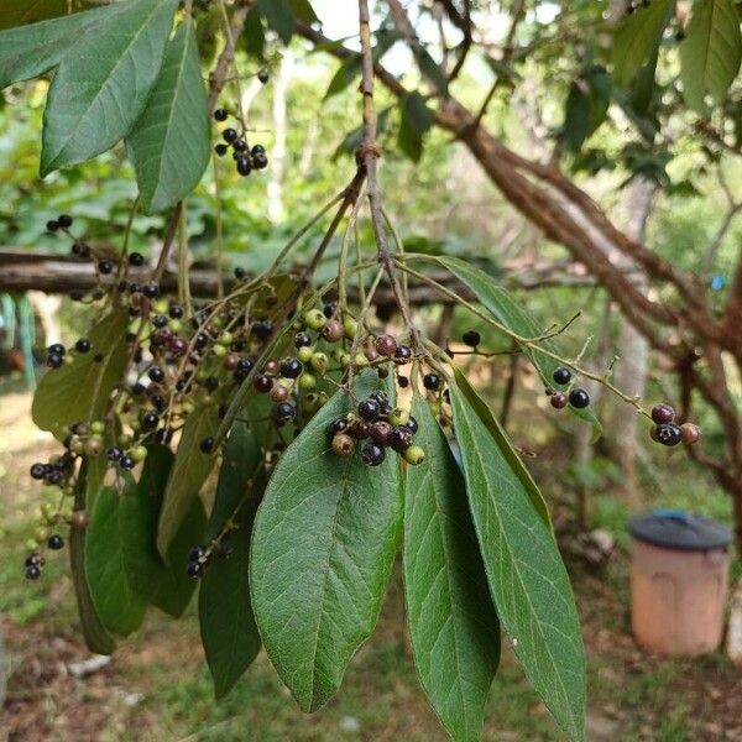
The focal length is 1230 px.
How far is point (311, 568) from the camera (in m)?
0.413
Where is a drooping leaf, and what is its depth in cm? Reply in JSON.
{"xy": [447, 586], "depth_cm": 42.4}
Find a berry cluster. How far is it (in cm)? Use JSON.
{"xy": [376, 432], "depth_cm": 40.6}
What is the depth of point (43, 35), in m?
0.460
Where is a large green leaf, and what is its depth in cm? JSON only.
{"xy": [522, 570], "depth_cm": 42.8}
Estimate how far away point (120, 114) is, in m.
0.458
